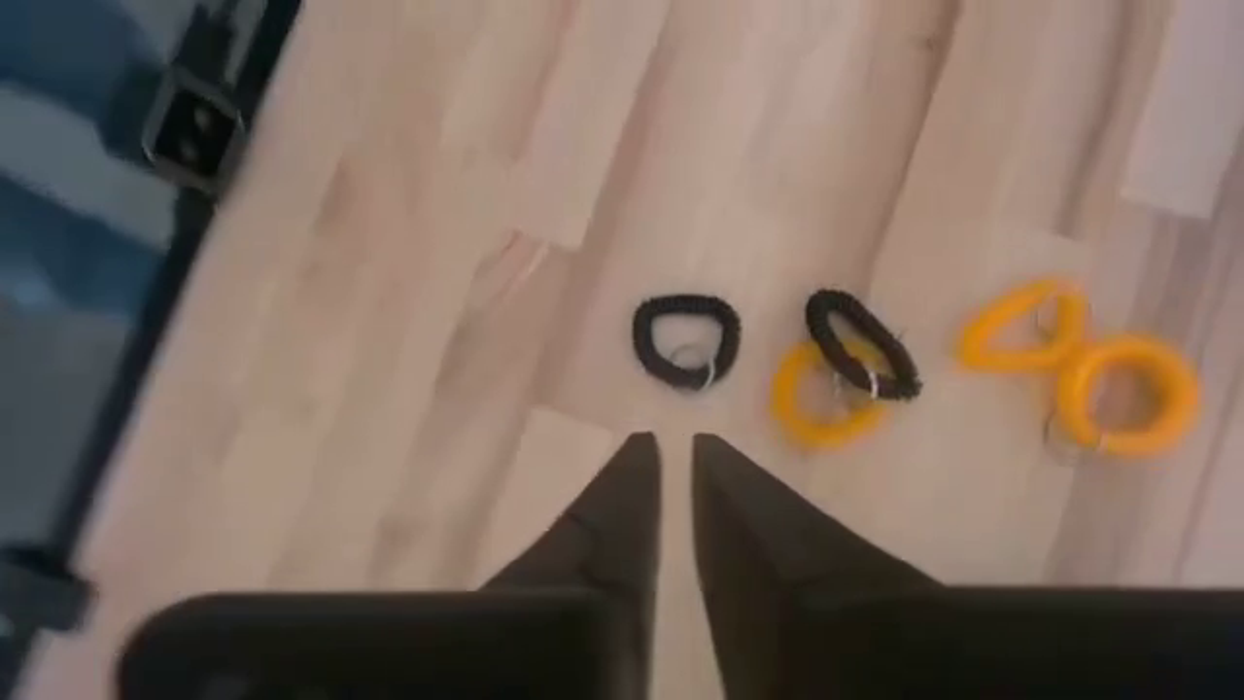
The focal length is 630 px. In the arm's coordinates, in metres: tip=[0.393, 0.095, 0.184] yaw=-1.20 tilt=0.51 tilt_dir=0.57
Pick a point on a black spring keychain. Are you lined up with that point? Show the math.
Black spring keychain: pixel (897, 387)
Spot straight below the gripper: (682, 452)
Offset right in the picture ≈ 0.095 m
Offset up in the picture ≈ 0.029 m
Picture right, in the arm's axes = (cos(yaw), sin(yaw)) = (cos(-1.20), sin(-1.20)) = (0.362, -0.932)
Picture up, in the arm's axes = (-sin(yaw), cos(yaw)) = (0.932, 0.362)
Move = offset right × picture right + offset up × picture up = 0.095 × (0.362, -0.932) + 0.029 × (0.932, 0.362) = (0.061, -0.078) m
New position = tip + move = (0.393, 0.095) + (0.061, -0.078) = (0.454, 0.017) m
Length of the move = √(0.061² + (-0.078)²) = 0.099 m
Lined up (within 0.02 m)? 0.099 ≥ 0.02, so no
